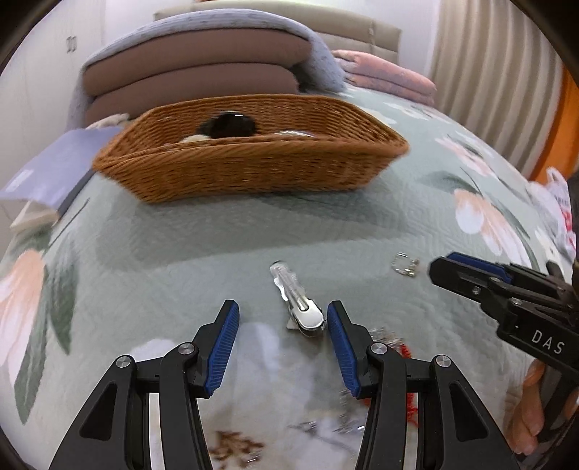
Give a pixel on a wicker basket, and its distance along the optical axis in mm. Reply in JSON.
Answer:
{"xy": [253, 174], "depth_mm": 174}

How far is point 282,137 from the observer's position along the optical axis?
14.3 centimetres

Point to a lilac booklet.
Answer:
(54, 166)

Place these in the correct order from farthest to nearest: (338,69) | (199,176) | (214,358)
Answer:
(338,69) > (199,176) > (214,358)

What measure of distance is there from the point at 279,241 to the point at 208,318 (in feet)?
0.248

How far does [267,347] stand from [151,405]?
3.07 inches

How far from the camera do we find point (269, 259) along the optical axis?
0.154 metres

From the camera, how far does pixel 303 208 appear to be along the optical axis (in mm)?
190

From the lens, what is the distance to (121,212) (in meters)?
0.178

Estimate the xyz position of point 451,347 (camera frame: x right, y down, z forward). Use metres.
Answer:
(0.117, 0.070, 0.113)

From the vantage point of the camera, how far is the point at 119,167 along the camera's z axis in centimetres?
12.1

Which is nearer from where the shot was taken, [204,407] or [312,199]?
[204,407]

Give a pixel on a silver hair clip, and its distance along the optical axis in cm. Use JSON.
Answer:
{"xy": [298, 306], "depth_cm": 12.8}

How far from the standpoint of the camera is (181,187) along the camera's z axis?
172mm

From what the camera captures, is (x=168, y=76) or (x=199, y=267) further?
(x=168, y=76)

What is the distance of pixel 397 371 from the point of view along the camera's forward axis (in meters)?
0.062

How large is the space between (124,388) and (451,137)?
0.837 metres

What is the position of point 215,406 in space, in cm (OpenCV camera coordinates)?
(-3.6, 8.3, 9.1)

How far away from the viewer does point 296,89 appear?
49.4 cm

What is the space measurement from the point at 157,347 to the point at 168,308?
2.7cm
